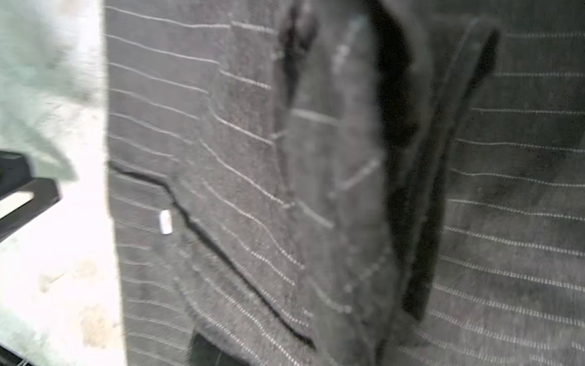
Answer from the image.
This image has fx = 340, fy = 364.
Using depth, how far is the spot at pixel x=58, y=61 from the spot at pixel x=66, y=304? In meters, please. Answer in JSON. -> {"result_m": 0.188}
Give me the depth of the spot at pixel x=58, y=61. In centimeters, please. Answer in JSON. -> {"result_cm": 25.1}
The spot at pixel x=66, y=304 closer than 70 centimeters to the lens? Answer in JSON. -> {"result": true}
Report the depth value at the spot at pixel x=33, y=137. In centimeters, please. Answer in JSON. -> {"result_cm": 28.4}
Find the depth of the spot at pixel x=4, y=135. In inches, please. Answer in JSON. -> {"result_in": 11.9}
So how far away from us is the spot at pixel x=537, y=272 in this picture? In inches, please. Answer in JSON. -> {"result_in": 4.5}
